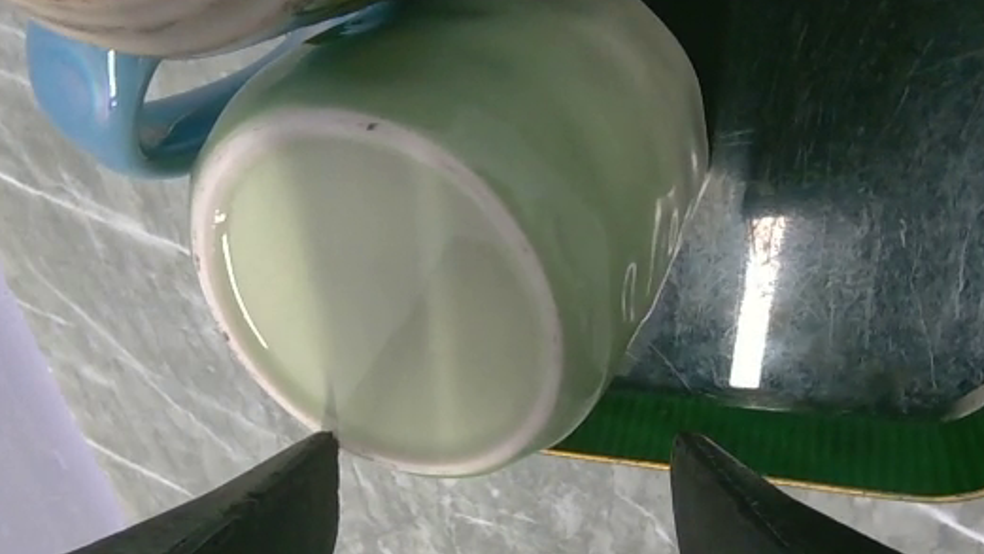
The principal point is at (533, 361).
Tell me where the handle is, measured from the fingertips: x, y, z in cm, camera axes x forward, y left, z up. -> (-3.7, 6.2, 6.0)
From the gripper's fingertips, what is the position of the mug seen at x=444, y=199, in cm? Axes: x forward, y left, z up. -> (-4.7, 0.7, 4.1)
